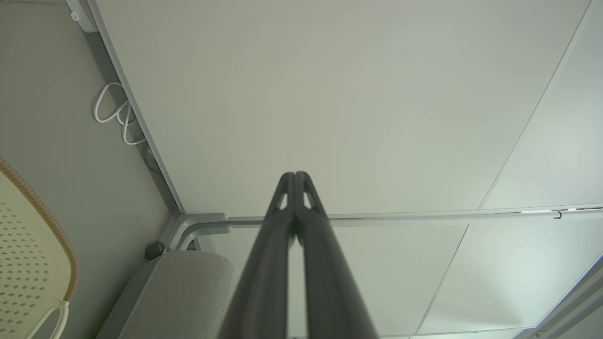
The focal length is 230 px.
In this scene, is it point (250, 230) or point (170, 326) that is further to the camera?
point (250, 230)

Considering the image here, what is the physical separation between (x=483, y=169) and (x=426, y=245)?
16.35 inches

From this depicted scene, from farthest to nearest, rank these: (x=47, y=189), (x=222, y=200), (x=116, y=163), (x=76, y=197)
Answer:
(x=222, y=200) → (x=116, y=163) → (x=76, y=197) → (x=47, y=189)

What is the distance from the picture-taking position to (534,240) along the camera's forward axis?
0.970m

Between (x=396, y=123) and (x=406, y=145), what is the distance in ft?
0.299

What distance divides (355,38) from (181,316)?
31.61 inches

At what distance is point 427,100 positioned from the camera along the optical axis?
664 millimetres

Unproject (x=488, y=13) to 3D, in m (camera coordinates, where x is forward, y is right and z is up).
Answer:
(0.541, 0.456, 0.367)

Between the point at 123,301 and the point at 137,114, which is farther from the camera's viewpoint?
the point at 137,114

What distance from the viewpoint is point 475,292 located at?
1.210 meters

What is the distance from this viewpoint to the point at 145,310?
0.545m

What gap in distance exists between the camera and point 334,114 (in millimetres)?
689

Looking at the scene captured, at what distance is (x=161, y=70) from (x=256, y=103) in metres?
0.265

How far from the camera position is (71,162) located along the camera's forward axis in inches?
20.91

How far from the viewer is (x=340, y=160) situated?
78.2cm

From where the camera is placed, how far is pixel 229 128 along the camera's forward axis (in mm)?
710

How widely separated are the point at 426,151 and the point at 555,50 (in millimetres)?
420

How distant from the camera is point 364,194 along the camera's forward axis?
87.0 cm

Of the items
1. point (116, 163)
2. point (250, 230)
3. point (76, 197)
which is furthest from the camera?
point (250, 230)

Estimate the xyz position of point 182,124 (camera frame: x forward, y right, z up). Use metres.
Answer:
(0.700, -0.365, 0.119)

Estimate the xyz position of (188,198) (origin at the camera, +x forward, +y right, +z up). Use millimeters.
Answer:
(877, -436, -139)

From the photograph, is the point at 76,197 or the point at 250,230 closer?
the point at 76,197

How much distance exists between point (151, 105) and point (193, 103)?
0.411 ft
